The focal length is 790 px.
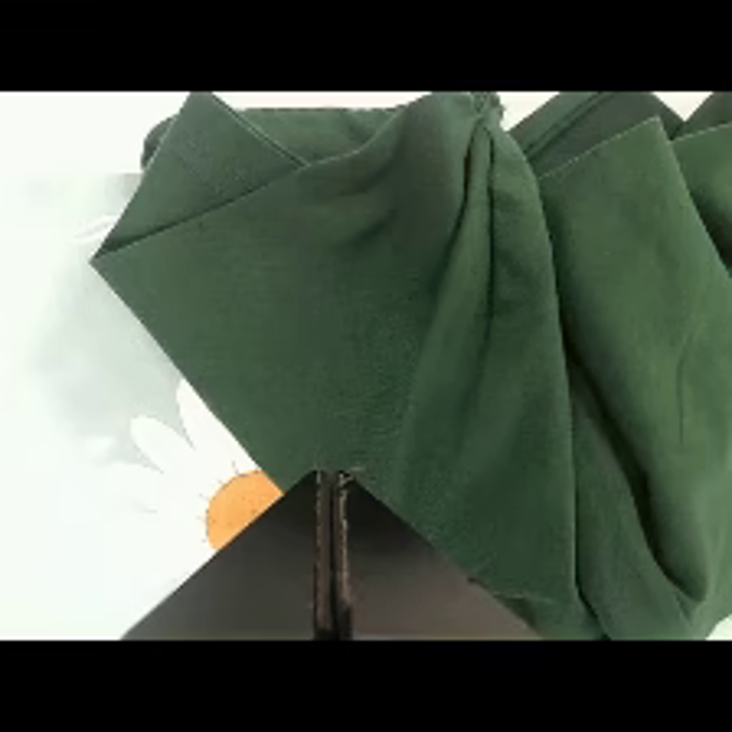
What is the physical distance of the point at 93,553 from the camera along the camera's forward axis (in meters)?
0.29

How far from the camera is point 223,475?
30.1 cm

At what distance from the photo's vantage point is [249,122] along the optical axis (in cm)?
28.4

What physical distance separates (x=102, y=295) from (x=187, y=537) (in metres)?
0.10

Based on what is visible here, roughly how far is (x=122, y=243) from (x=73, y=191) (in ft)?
0.08

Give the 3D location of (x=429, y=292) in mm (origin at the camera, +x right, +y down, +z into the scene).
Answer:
(32, -31, 284)

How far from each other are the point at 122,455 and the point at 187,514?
34mm

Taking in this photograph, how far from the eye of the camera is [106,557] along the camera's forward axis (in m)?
0.29

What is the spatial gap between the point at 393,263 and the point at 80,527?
150 millimetres

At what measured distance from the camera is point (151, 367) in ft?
0.94

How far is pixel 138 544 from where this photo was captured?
29.4 centimetres

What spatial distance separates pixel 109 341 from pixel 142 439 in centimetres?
3.8

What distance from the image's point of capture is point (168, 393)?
0.954 ft

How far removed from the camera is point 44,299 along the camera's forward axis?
275 mm

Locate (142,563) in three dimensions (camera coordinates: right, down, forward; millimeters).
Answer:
(-75, 70, 296)

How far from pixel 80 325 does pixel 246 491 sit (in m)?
0.09

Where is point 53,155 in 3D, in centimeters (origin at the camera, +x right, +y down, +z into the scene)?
(-9.9, -7.7, 27.0)

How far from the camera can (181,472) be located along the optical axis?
29.6 cm
